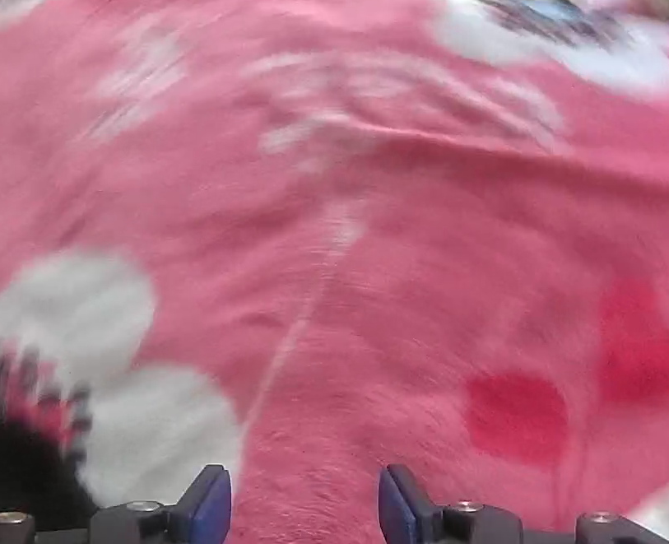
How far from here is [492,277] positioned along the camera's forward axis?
0.910 feet

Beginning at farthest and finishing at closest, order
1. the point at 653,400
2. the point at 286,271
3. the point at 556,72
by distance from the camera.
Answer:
the point at 556,72 > the point at 286,271 > the point at 653,400

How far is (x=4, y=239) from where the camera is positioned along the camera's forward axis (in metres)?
0.314

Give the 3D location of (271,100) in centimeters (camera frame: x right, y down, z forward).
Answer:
(-3.8, -10.6, 37.0)

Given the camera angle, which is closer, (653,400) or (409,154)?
(653,400)

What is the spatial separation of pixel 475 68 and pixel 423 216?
5.71 inches

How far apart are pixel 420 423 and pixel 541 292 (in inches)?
3.46

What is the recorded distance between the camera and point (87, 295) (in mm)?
281

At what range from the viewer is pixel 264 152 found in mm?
339

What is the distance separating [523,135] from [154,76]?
249mm

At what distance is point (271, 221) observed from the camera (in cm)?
30.5

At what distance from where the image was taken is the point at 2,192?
0.343 m

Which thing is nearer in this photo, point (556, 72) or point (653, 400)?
point (653, 400)

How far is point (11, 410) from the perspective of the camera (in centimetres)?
23.7

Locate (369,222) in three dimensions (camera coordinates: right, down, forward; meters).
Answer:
(0.017, -0.024, 0.302)

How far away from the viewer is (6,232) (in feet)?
1.041

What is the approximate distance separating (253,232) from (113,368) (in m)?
0.096

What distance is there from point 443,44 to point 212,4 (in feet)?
0.649

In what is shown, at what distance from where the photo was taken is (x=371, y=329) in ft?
0.859

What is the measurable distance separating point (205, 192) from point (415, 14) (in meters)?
0.232

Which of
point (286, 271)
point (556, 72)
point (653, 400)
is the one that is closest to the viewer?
point (653, 400)

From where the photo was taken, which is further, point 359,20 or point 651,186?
point 359,20

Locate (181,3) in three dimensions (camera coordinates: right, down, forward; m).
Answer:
(-0.128, -0.233, 0.483)
